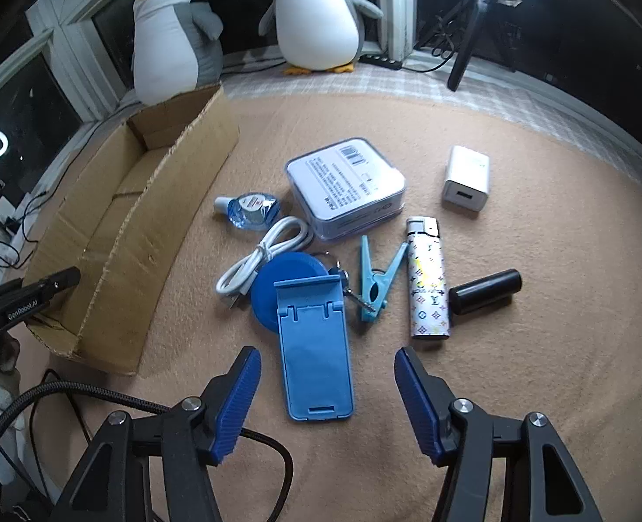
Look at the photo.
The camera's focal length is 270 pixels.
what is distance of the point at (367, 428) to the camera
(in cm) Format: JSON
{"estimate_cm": 13}
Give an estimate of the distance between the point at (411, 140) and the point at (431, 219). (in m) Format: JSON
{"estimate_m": 0.10}
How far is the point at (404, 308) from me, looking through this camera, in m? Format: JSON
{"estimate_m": 0.16}
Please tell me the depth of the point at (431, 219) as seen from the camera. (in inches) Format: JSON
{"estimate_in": 7}
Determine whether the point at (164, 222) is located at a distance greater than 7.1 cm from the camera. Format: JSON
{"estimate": true}
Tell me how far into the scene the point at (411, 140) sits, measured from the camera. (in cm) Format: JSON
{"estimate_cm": 23}
